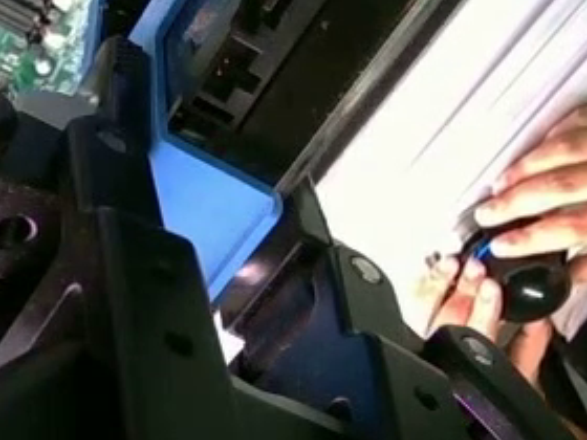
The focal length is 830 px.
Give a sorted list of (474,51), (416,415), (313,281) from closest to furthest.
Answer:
(416,415) → (313,281) → (474,51)

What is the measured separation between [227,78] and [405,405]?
6.6 centimetres

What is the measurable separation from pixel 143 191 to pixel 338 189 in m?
0.406

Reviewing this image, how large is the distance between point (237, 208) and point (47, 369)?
0.063 meters

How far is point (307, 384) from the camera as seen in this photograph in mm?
116

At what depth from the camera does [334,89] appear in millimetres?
141

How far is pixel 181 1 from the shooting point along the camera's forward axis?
6.27 inches

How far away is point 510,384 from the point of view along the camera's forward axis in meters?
0.124

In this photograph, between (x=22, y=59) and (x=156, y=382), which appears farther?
(x=22, y=59)

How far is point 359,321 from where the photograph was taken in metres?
0.117

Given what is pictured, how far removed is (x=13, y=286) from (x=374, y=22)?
71 mm

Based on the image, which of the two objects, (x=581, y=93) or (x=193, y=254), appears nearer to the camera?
(x=193, y=254)

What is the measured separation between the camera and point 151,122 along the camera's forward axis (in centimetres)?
13.5

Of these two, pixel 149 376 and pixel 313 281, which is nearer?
pixel 149 376

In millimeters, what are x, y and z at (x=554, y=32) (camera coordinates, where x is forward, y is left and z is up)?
(474, -138, 102)

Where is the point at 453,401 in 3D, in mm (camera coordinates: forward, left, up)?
(104, -19, -21)

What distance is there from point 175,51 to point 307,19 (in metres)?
0.030

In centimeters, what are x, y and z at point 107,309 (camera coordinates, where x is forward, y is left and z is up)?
(8.2, 1.9, -0.9)

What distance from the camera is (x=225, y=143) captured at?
0.143m

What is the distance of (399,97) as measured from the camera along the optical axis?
482 mm

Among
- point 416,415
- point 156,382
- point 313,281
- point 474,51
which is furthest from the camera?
point 474,51

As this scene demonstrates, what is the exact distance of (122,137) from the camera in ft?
0.384
